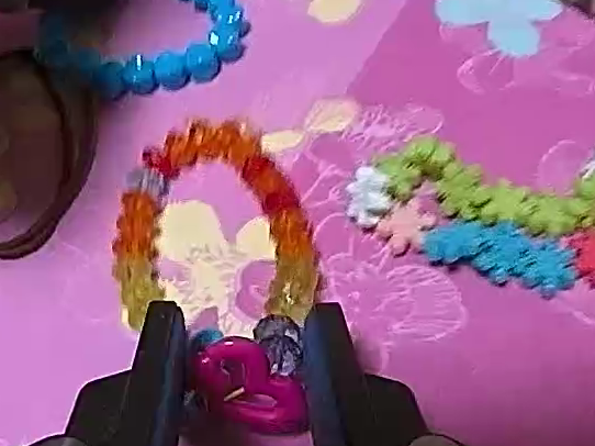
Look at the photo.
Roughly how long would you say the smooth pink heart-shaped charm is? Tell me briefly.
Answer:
Estimated 2.5 centimeters.
